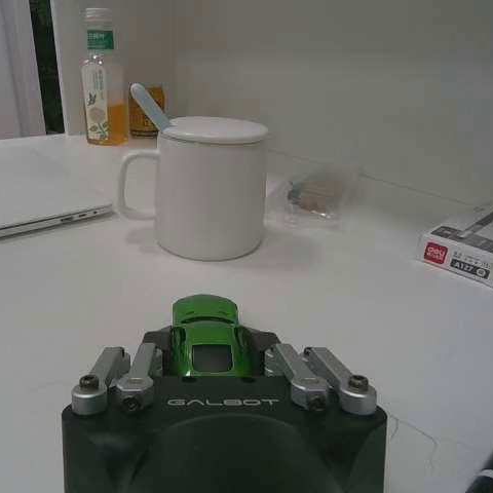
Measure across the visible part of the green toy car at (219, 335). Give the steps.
Physical size ≈ 4.0 cm
Edges: (171, 334), (252, 336)
Apparent size = √((252 - 171)² + (336 - 334)²) = 81 px
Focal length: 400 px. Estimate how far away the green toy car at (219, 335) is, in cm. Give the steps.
Depth = focal length · physical size / apparent size = 400 · 4.0 / 81 = 19.8 cm
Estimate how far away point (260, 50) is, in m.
0.64
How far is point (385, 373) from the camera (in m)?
0.21
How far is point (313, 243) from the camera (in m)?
0.35
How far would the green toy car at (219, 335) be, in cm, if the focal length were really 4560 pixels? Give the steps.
Depth = focal length · physical size / apparent size = 4560 · 4.0 / 81 = 225.2 cm
